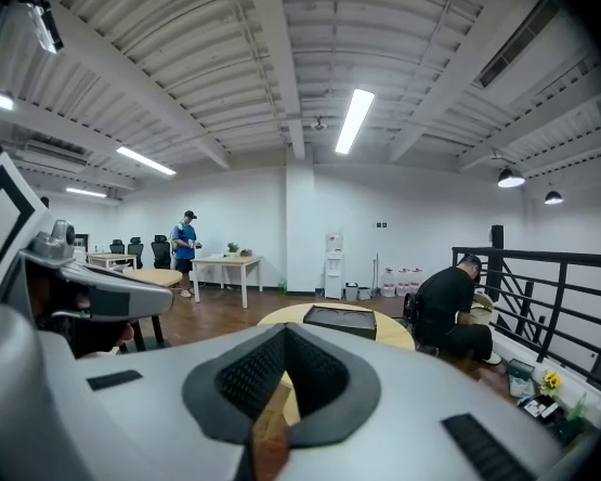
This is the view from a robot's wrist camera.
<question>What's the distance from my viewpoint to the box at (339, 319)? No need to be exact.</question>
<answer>I'd say 0.5 m.</answer>
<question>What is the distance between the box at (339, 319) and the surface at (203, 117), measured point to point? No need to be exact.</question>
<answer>About 3.0 m.</answer>
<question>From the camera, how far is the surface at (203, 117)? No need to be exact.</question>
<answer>It's roughly 1.9 m from the lens.</answer>
